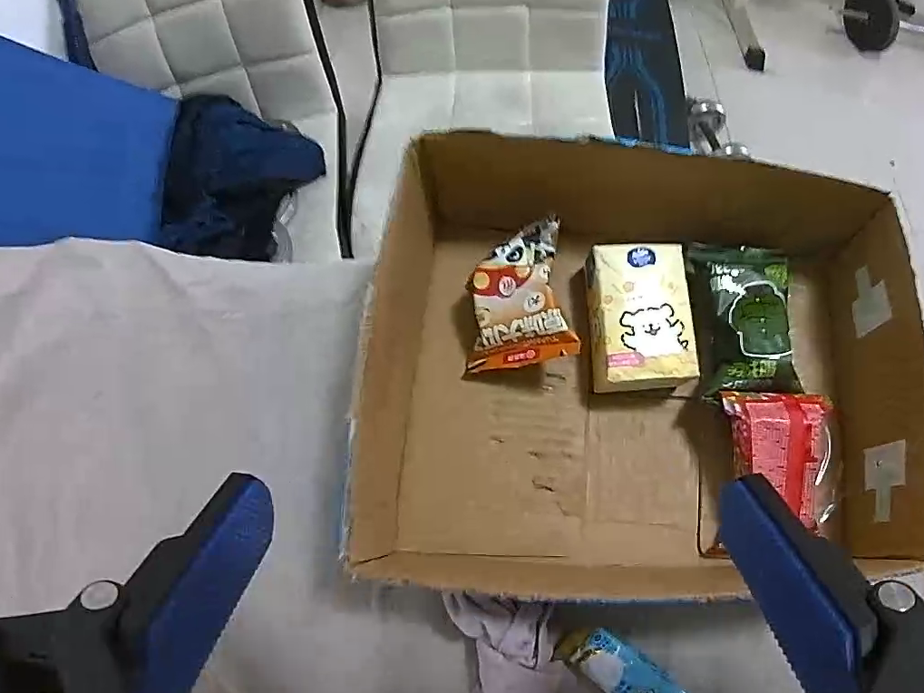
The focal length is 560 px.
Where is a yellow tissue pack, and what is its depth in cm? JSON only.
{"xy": [640, 321], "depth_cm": 33.8}
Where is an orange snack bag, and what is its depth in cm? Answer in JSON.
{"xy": [518, 307], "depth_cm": 33.8}
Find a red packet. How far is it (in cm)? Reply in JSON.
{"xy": [785, 453], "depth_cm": 30.2}
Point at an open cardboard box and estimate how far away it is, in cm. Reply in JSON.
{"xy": [885, 353], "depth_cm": 30.8}
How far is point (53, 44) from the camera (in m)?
0.56
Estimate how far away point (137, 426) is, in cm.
35.3
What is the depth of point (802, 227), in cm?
35.7
